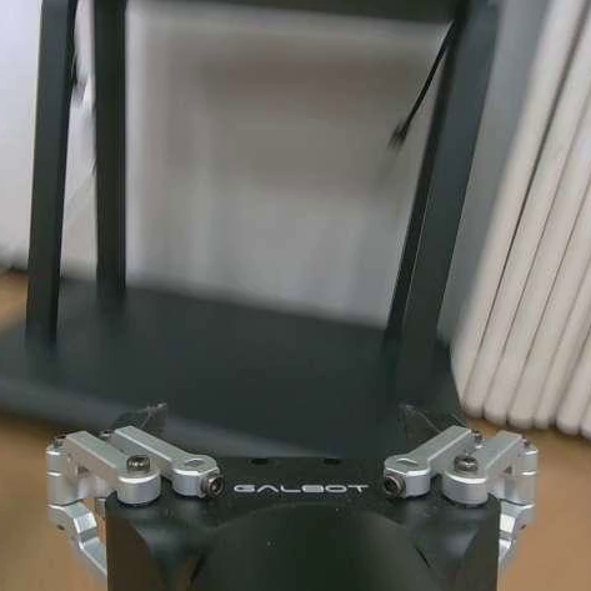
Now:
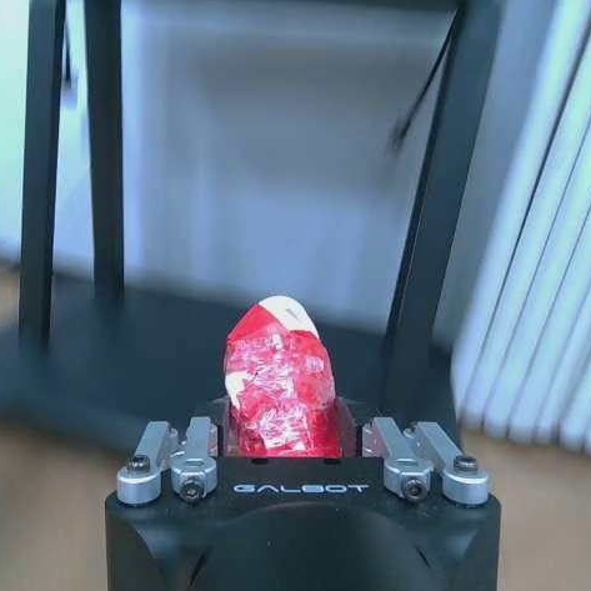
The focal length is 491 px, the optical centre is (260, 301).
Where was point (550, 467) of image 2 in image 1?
[550, 449]
